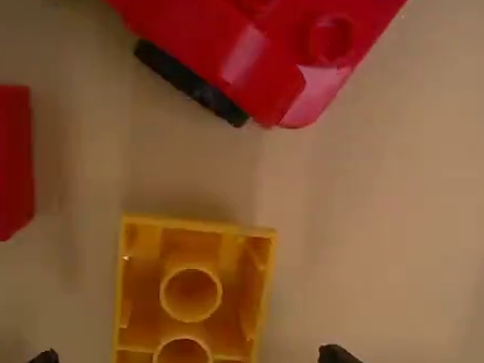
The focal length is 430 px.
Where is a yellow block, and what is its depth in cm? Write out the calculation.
Pixel: (182, 360)
Edge pixels: (115, 344), (255, 356)
Apparent span = sqrt((255 - 115)^2 + (356 - 344)^2) = 141 px
Actual span ≈ 3.2 cm
Depth = focal length * actual span / apparent span = 430 * 3.2 / 141 = 9.8 cm
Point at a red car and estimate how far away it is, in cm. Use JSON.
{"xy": [267, 33], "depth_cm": 7.7}
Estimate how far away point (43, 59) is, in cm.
10.1
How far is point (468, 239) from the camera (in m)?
0.113
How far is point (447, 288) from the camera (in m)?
0.117
